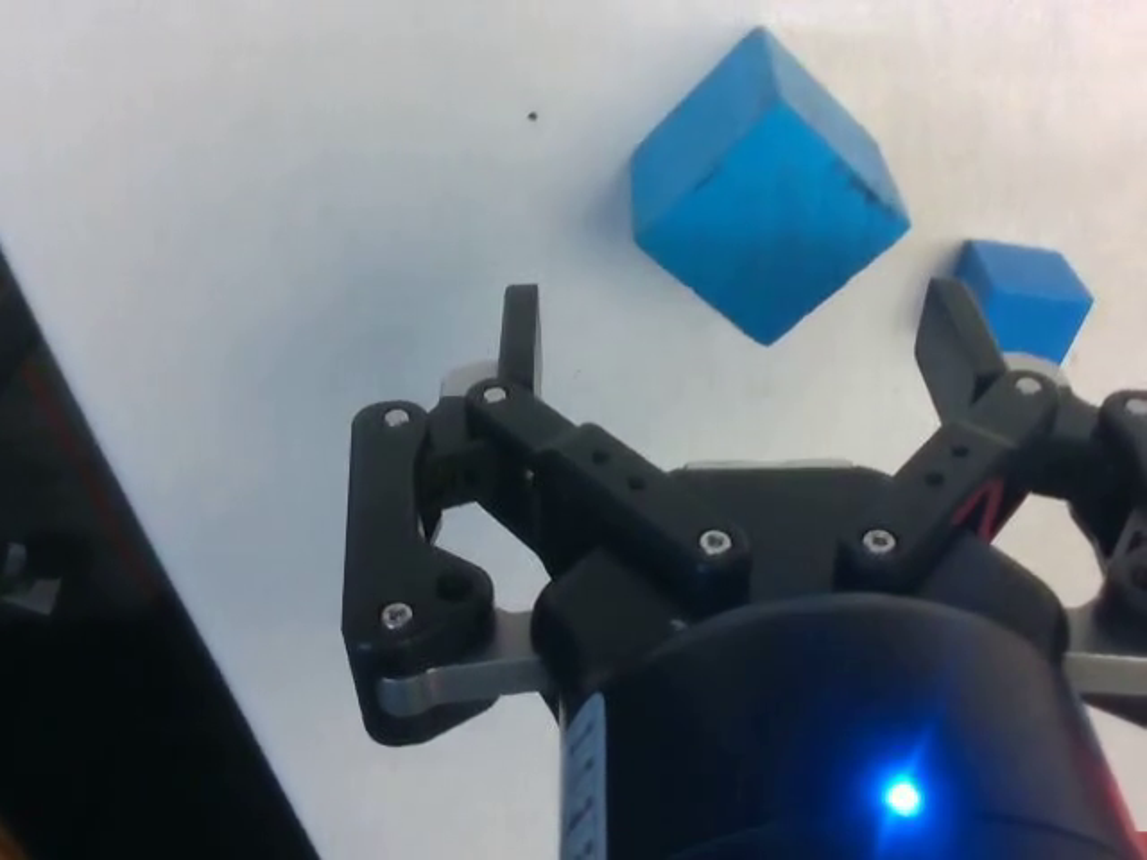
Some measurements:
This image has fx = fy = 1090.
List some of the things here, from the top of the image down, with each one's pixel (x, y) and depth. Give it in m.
1. blue cube: [758, 192], 0.261 m
2. blue cube: [1033, 301], 0.305 m

